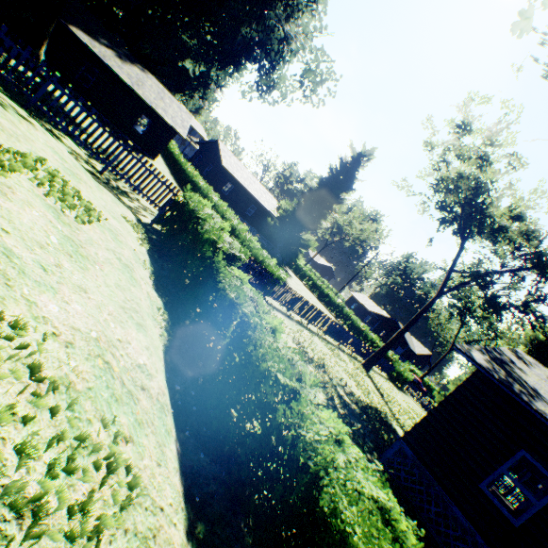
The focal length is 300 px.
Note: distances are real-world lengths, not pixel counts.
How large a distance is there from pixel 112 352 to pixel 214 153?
4180 cm

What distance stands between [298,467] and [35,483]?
311cm

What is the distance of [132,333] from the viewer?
393 cm

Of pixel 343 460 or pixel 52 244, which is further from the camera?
pixel 343 460

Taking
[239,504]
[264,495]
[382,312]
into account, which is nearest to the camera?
[264,495]

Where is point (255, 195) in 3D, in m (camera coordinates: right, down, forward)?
(-2.63, -10.69, 40.91)

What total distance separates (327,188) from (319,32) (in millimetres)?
21561

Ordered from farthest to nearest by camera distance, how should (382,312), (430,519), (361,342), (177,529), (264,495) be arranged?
(382,312)
(361,342)
(430,519)
(264,495)
(177,529)

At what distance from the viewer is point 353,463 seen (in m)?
4.29

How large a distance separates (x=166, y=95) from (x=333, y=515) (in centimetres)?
3451

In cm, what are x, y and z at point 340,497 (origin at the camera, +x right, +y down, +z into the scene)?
(73, 250, 344)

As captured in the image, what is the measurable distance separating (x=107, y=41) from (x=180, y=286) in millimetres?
28266

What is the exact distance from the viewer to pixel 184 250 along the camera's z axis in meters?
9.02

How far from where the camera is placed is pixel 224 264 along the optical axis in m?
7.65

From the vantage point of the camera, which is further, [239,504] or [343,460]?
[239,504]

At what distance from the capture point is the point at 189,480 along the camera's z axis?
4085 millimetres

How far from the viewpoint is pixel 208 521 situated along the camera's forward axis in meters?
3.88

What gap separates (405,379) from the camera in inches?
1324

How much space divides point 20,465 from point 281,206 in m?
43.1

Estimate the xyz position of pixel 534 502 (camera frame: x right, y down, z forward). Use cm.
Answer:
(673, 591, 810)

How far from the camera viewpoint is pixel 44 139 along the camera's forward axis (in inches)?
279

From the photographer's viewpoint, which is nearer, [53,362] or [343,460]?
[53,362]

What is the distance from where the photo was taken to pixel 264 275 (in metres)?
16.4
